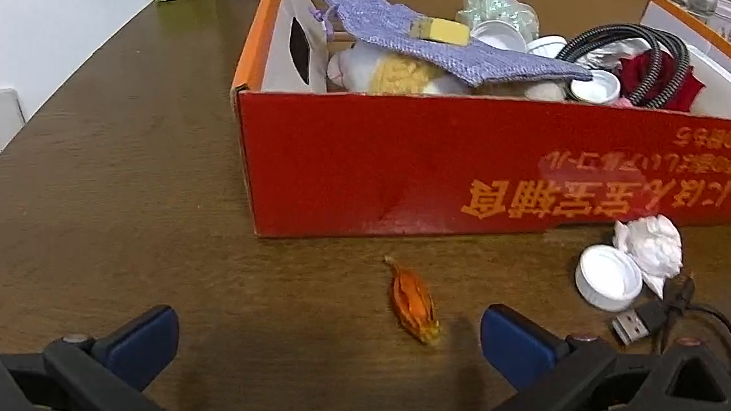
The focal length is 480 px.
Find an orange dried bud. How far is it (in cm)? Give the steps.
Position in the image: (412, 298)
Endpoints: (391, 308), (427, 291)
Size in pixels = √((427 − 391)² + (308 − 291)²) = 40 px
True size ≈ 1.4 cm
Depth = focal length × true size ÷ size in pixels = 480 × 1.4 ÷ 40 = 16.8 cm
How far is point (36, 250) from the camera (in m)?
0.201
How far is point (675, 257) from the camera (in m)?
0.174
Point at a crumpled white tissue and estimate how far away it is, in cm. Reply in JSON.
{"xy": [651, 247], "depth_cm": 17.7}
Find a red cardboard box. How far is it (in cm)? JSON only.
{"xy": [495, 173], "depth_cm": 18.1}
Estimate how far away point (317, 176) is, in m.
0.183
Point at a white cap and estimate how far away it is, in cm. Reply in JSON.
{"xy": [608, 277], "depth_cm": 17.3}
